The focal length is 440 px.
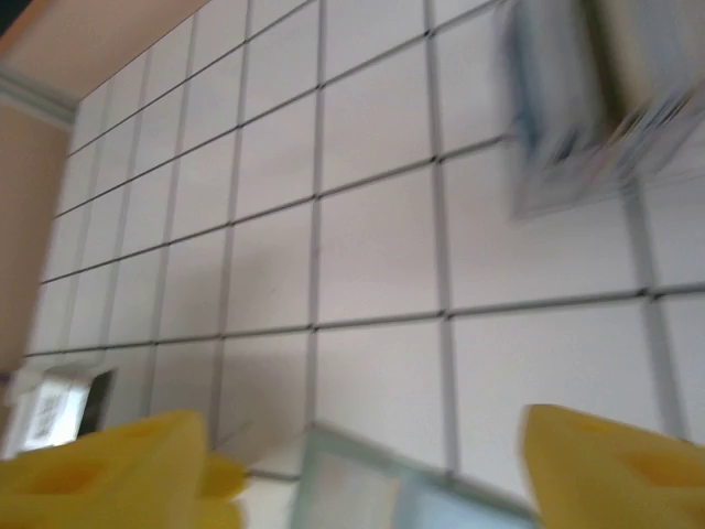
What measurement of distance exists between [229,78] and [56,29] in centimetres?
35.0

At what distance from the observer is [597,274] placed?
211 mm

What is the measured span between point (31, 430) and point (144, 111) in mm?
442

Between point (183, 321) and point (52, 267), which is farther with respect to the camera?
point (52, 267)

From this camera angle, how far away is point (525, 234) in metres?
0.236

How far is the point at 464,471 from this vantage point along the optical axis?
0.226m

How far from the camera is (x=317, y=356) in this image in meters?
0.298

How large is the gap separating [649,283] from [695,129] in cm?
7.5

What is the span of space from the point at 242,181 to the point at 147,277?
155mm

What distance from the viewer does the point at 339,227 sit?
1.028 feet

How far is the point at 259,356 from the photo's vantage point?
1.083ft

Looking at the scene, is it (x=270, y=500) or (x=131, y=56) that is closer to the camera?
(x=270, y=500)

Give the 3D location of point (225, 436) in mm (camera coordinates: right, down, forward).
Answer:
(-97, 129, 332)

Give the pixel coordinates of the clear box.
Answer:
(589,94)

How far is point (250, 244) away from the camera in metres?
0.366

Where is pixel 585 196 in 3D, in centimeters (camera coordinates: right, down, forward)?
(12.0, -3.7, 22.3)

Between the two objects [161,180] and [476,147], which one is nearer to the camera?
[476,147]

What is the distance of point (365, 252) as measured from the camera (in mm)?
295
